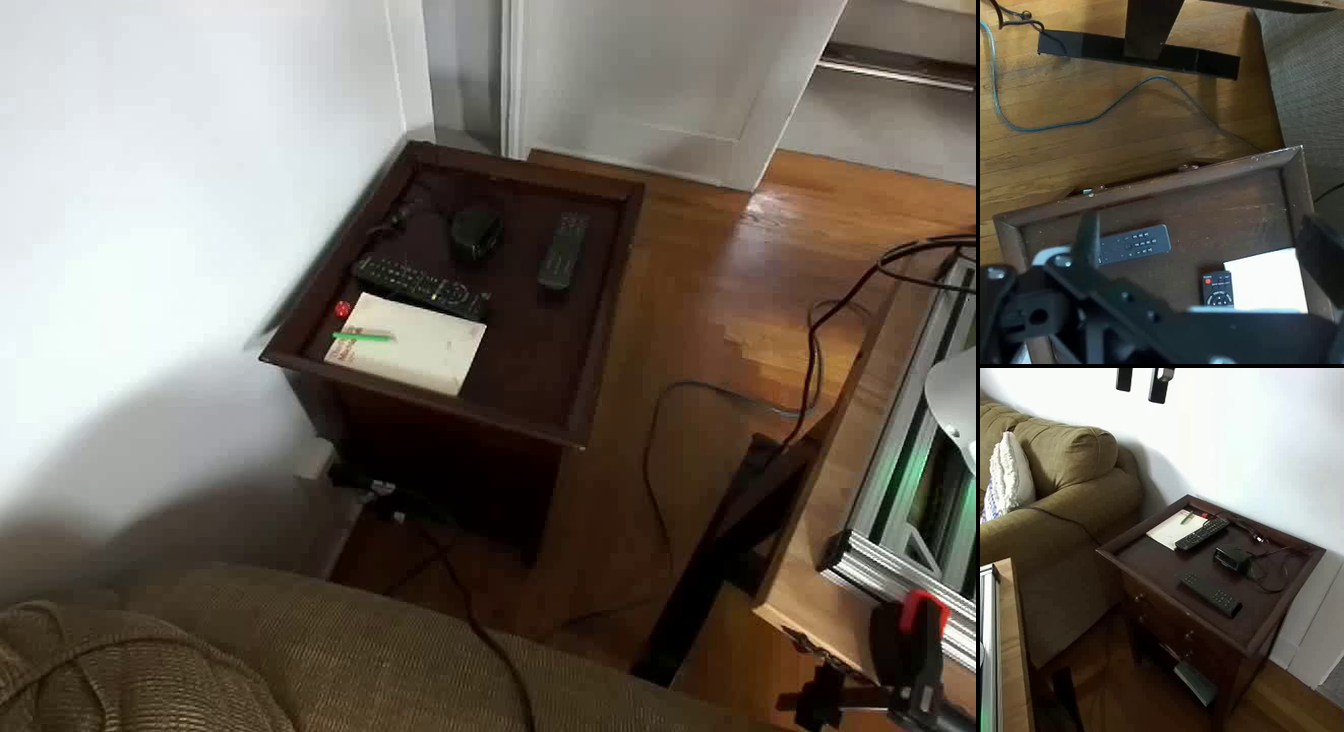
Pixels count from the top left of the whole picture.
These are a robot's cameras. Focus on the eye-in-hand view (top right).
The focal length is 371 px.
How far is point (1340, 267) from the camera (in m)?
0.129
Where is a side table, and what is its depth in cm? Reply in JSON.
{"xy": [1230, 202], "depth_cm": 62.1}
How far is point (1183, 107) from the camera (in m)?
1.264
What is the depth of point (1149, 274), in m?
0.629
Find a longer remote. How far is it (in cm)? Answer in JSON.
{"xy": [1217, 290], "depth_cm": 60.9}
